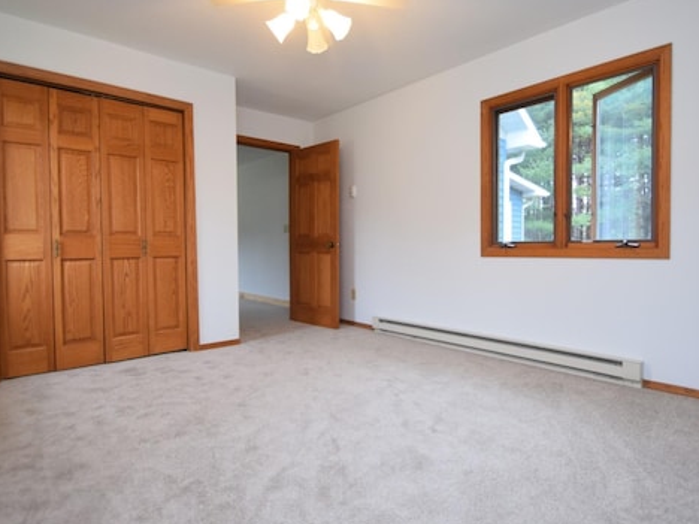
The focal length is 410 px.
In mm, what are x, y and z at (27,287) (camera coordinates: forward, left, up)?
(3132, 2307, -184)

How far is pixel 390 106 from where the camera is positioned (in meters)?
4.34

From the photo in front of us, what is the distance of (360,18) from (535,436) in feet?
9.35

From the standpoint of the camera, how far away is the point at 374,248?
4621 mm

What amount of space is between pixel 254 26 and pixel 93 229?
1990 mm

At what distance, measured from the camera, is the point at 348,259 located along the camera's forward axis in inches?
196

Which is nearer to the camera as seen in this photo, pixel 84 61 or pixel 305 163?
pixel 84 61

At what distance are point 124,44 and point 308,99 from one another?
5.72ft

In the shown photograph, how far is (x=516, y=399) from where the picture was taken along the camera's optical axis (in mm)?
2391

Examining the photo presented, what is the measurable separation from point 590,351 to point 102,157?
3982 millimetres

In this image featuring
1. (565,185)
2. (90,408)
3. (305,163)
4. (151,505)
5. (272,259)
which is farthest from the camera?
(272,259)

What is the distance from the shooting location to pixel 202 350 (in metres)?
3.80

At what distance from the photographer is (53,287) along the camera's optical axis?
321 cm

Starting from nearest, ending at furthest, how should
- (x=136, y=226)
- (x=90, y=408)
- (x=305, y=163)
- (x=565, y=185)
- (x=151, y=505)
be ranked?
(x=151, y=505) → (x=90, y=408) → (x=565, y=185) → (x=136, y=226) → (x=305, y=163)

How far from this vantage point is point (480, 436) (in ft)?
6.34

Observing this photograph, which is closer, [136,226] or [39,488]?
[39,488]

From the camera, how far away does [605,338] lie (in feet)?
8.96

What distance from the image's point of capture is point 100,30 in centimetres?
322

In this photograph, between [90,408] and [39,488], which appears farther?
[90,408]

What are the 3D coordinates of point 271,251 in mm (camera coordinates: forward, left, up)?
(7163, 1320, 179)

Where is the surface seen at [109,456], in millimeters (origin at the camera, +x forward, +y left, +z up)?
(1872, 1042, -852)

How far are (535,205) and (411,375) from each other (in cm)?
170

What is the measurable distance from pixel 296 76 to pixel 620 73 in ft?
8.83
